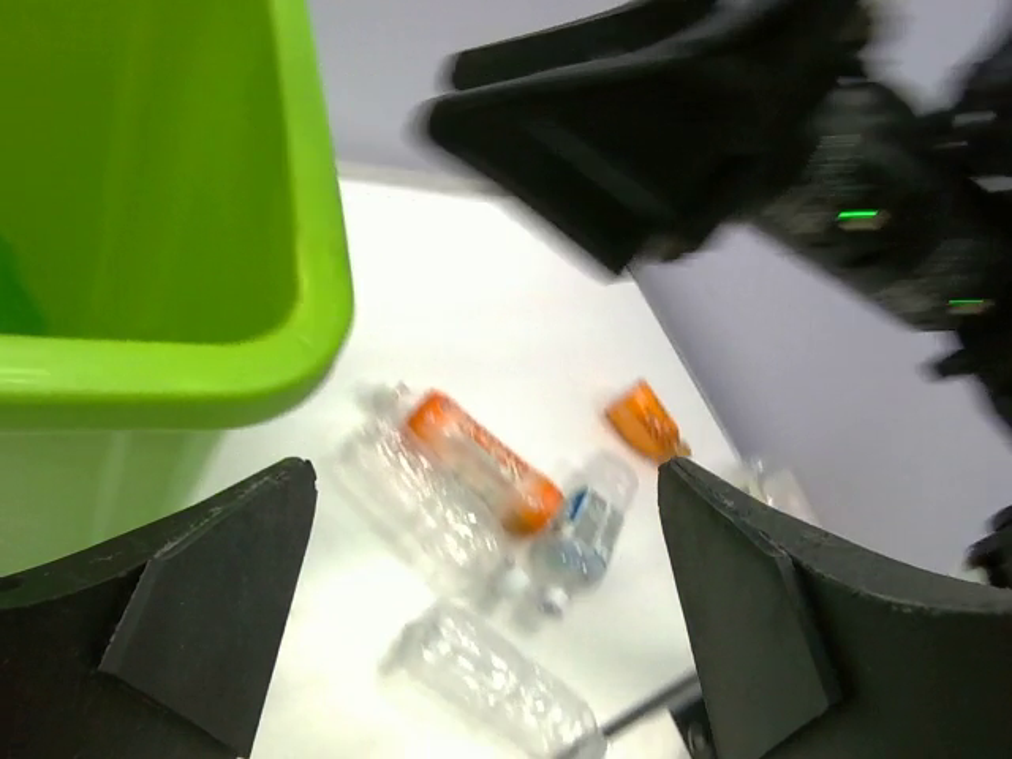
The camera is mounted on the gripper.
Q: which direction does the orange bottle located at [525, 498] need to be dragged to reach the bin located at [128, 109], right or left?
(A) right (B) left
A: (B)
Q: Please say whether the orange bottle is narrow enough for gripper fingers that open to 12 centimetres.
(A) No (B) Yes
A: (B)
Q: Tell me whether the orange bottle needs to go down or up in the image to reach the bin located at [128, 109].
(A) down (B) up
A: (B)
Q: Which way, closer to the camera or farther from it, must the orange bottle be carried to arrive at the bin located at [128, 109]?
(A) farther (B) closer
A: (B)
